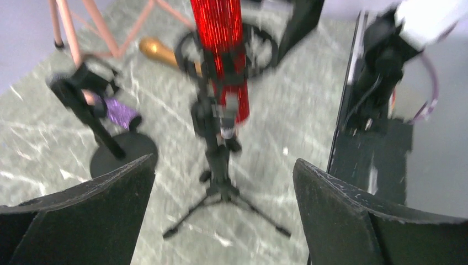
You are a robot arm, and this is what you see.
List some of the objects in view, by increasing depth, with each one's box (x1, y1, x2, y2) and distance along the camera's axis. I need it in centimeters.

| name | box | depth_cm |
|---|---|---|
| black tripod stand | [163, 45, 291, 239] | 18.0 |
| black stand with round base | [90, 132, 158, 179] | 41.5 |
| purple cylinder | [93, 94, 142, 131] | 43.7 |
| wooden handle | [139, 37, 201, 75] | 53.2 |

